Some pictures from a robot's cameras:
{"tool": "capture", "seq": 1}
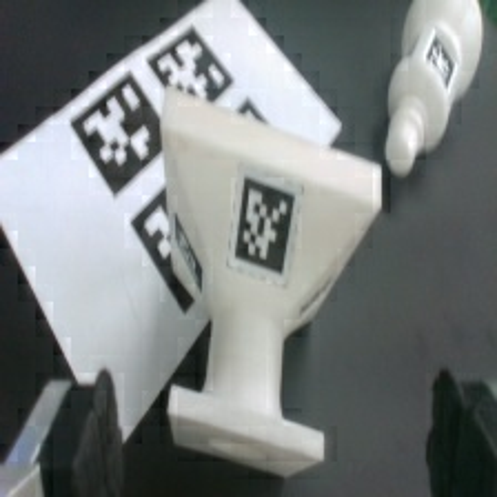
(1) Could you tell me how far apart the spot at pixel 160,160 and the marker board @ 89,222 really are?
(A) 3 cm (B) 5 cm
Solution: B
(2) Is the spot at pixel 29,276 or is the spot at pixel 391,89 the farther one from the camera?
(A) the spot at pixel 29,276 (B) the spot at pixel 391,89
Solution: B
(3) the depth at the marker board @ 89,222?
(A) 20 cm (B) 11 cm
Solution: A
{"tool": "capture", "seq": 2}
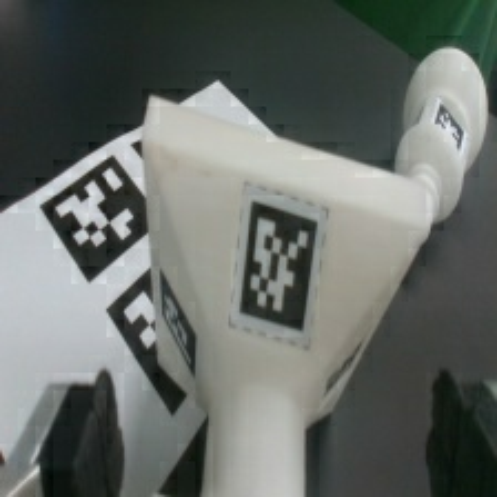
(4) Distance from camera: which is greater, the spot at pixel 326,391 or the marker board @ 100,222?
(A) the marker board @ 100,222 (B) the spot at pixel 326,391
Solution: A
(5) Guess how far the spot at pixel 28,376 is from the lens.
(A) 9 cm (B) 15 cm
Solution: B
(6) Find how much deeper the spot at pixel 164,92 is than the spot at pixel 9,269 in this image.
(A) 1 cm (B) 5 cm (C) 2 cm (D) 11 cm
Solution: D
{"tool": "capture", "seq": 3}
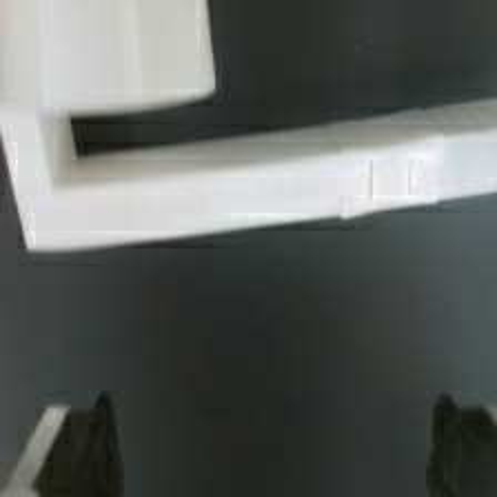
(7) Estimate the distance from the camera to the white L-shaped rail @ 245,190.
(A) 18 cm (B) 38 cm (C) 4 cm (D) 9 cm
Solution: A
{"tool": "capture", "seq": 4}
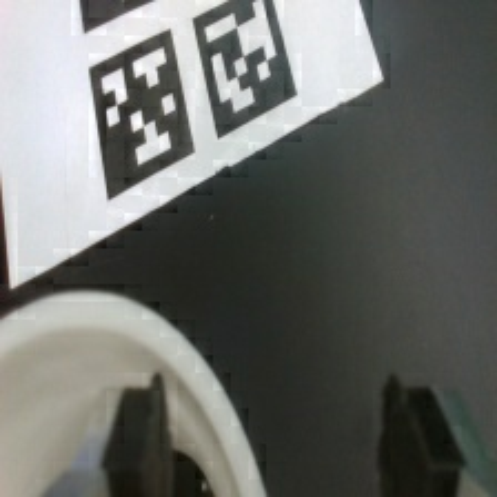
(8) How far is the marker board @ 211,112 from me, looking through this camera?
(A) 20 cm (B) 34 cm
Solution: A
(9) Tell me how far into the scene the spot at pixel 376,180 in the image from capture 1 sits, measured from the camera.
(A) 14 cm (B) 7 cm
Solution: A
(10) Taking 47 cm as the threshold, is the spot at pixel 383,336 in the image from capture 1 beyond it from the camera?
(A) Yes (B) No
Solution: B
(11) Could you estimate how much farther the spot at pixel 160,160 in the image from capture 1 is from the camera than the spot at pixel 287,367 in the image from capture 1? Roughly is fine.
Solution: 3 cm
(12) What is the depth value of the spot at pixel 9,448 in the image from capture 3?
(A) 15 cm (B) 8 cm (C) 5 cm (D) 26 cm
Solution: D
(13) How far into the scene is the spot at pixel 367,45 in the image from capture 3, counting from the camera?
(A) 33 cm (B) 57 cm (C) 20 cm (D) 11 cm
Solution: C
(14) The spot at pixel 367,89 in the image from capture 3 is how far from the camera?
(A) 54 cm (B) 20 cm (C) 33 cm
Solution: B
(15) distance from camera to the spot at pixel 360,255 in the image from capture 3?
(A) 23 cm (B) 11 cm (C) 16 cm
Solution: A
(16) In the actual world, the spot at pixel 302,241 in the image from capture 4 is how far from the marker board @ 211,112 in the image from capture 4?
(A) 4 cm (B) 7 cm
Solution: B
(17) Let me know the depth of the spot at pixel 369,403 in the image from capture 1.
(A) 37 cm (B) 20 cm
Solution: B
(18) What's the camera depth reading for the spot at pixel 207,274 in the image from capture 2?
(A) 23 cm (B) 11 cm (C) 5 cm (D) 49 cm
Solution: B
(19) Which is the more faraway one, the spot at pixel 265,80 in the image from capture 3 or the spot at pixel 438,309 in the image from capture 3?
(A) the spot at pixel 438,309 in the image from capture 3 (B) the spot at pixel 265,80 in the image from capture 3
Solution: A
